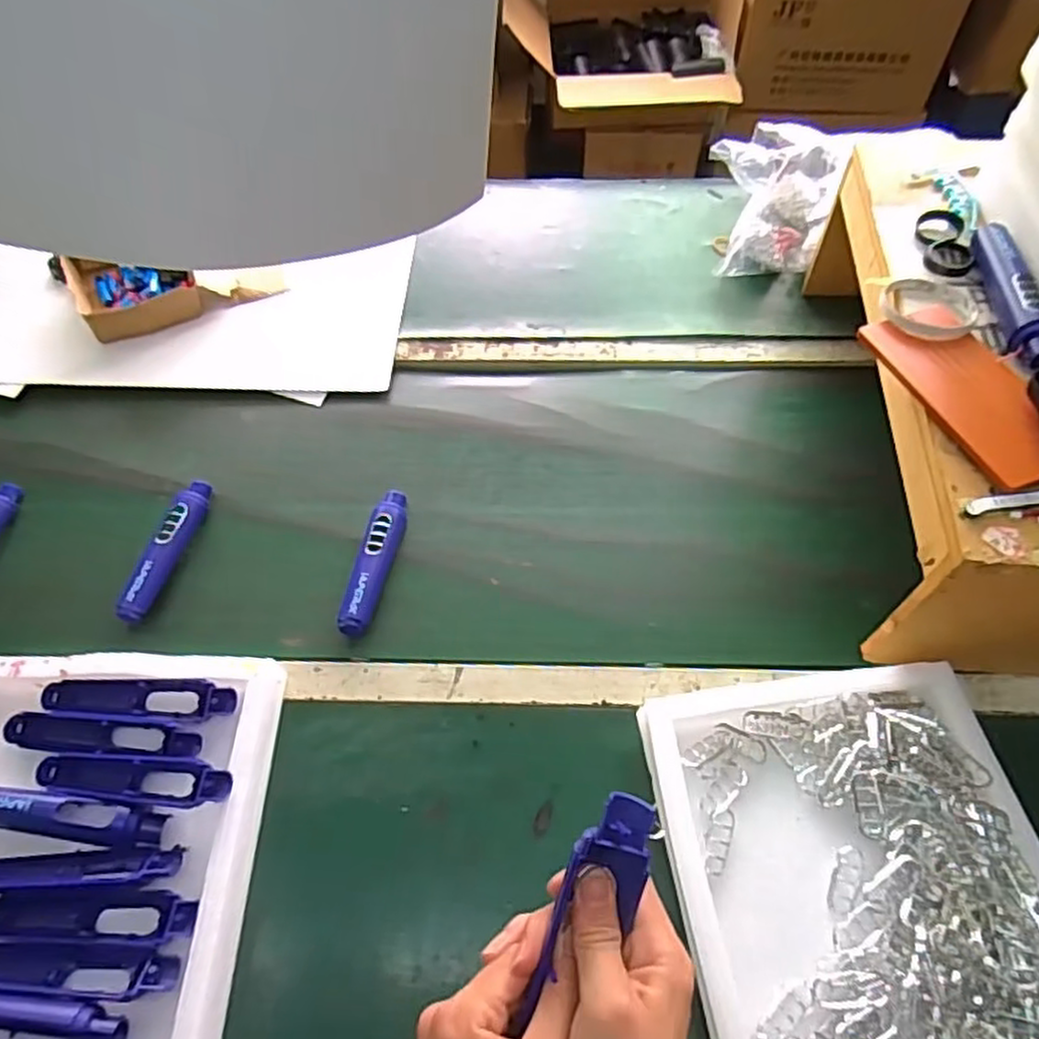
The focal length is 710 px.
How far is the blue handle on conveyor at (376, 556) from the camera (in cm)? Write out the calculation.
Endpoints: (399, 491), (346, 637)
Real size ≈ 16.5 cm
Size in pixels = √((399 − 346)² + (637 − 491)²) = 155 px
Depth = focal length × real size / size in pixels = 710 × 16.5 / 155 = 75.6 cm
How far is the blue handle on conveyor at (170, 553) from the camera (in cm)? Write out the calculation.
Endpoints: (205, 482), (123, 622)
Real size ≈ 17.3 cm
Size in pixels = √((205 − 123)² + (622 − 482)²) = 162 px
Depth = focal length × real size / size in pixels = 710 × 17.3 / 162 = 75.8 cm
